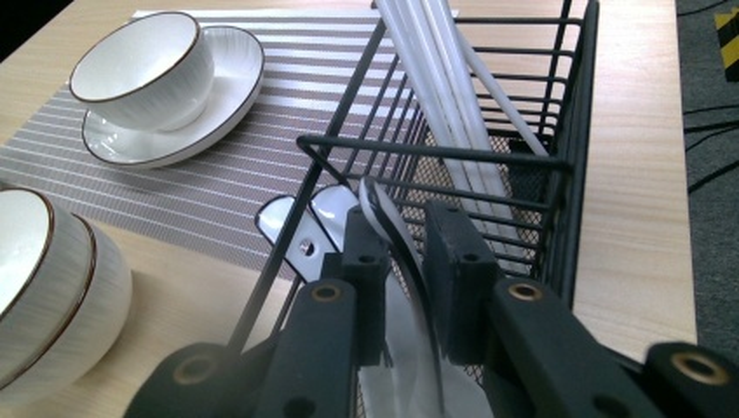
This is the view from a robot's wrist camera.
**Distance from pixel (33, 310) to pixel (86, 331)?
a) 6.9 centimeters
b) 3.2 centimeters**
b)

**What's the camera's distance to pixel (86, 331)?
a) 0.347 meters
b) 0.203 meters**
b)

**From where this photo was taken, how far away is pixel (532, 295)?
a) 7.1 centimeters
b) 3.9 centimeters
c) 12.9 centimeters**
a)

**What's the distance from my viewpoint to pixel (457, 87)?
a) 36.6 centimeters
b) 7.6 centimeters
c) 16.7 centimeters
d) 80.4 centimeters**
c)

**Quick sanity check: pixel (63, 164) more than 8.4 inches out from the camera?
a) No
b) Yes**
b)

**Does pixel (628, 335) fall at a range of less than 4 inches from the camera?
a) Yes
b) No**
b)

